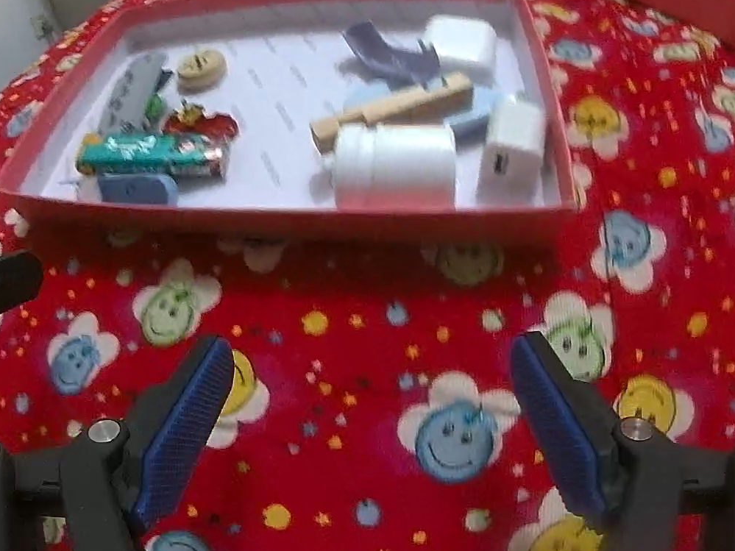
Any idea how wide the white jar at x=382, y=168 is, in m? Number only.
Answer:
0.043
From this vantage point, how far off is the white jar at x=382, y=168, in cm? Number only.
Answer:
15.7
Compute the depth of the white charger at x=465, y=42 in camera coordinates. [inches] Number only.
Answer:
8.8
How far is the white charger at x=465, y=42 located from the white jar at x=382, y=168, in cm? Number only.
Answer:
11.1
